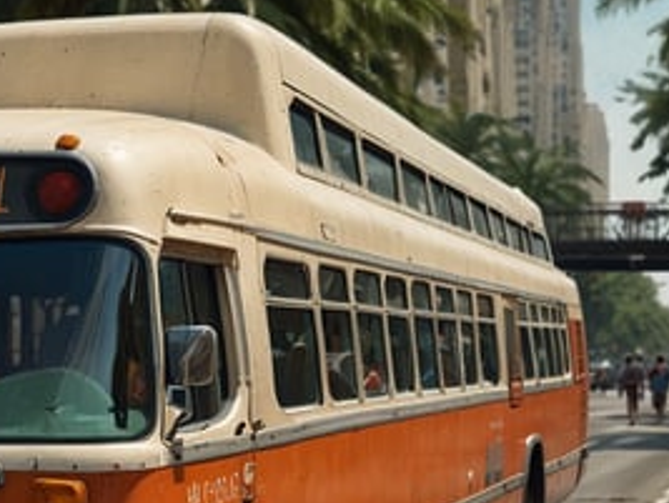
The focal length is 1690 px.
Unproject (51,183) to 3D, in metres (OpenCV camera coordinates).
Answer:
(-1.05, -0.25, 6.22)

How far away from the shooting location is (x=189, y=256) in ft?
21.8

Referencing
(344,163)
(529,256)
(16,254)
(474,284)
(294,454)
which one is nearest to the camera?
(16,254)

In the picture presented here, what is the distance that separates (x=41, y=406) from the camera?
5981 mm

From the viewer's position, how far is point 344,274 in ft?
28.6

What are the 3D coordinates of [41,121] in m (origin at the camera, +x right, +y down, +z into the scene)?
(-1.17, -0.52, 6.71)

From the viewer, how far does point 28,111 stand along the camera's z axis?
729cm

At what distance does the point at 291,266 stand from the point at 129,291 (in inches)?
69.4

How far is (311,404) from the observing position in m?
7.92

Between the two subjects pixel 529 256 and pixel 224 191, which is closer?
pixel 224 191

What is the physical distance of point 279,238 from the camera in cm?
763

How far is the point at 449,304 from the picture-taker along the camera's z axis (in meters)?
11.3

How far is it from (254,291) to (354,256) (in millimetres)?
1749

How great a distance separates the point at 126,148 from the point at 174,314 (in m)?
0.65

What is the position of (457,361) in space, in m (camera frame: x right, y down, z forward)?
(0.82, 0.74, 11.39)

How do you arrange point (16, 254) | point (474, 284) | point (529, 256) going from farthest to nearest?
point (529, 256) → point (474, 284) → point (16, 254)

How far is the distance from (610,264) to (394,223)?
71.4m

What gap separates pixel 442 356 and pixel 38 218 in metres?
5.14

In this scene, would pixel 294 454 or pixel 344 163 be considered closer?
pixel 294 454

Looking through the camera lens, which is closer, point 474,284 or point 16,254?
point 16,254

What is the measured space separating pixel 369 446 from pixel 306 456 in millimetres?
1228

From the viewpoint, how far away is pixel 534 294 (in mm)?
15316

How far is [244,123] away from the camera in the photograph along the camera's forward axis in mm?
8014
